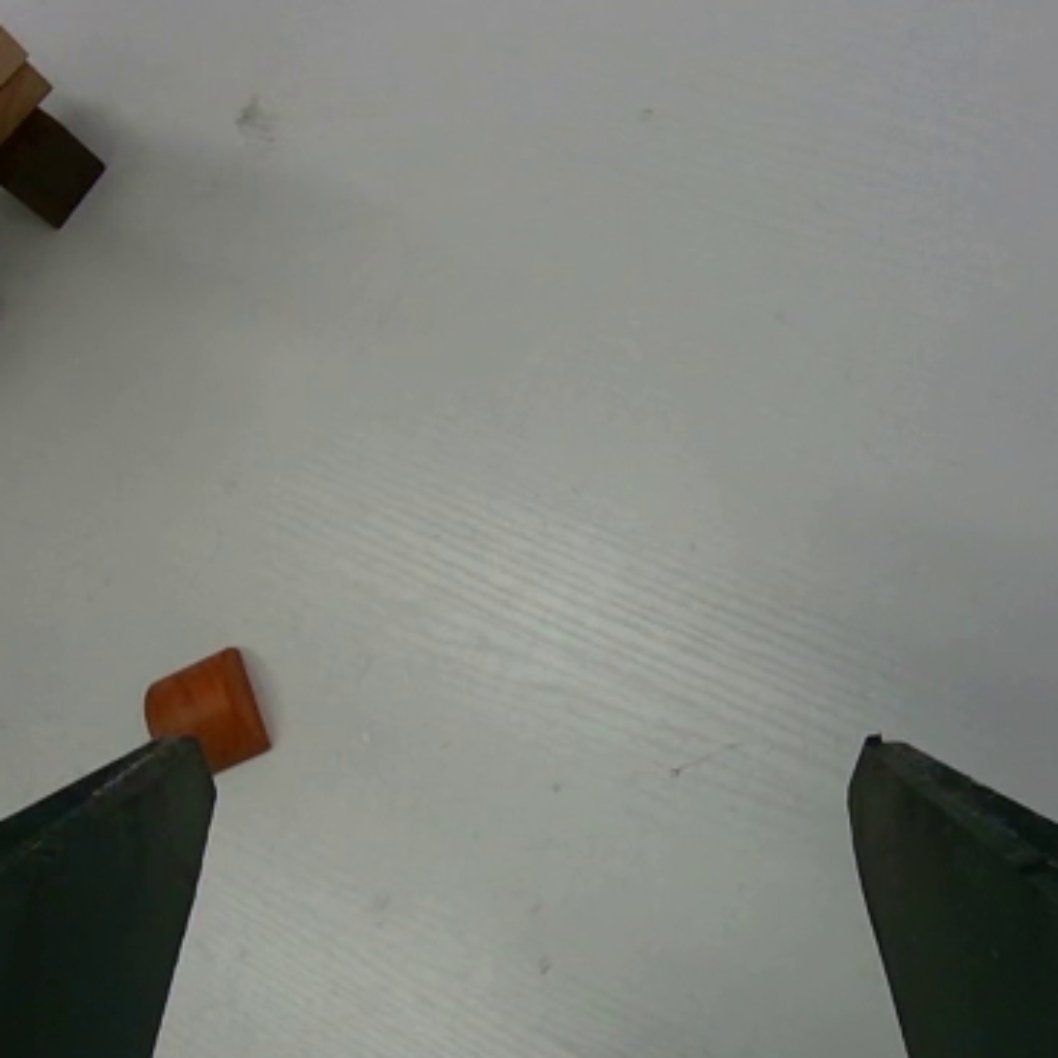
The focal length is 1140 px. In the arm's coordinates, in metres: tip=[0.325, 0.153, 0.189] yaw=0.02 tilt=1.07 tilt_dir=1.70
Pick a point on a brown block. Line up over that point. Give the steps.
Brown block: pixel (206, 698)
Where the gripper would land: (666, 805)
Gap right in the picture ≈ -0.139 m
Gap up in the picture ≈ 0.034 m
Picture right, in the arm's axes = (cos(yaw), sin(yaw)) = (cos(0.02), sin(0.02)) = (1.000, 0.020)
Picture up, in the arm's axes = (-sin(yaw), cos(yaw)) = (-0.020, 1.000)
Move = gap right × picture right + gap up × picture up = -0.139 × (1.000, 0.020) + 0.034 × (-0.020, 1.000) = (-0.140, 0.031) m
Target = tip + move = (0.325, 0.153) + (-0.140, 0.031) = (0.185, 0.184) m
Distance to move = √((-0.140)² + 0.031²) = 0.143 m
Already lined up (within 0.02 m)? 0.143 ≥ 0.02, so no
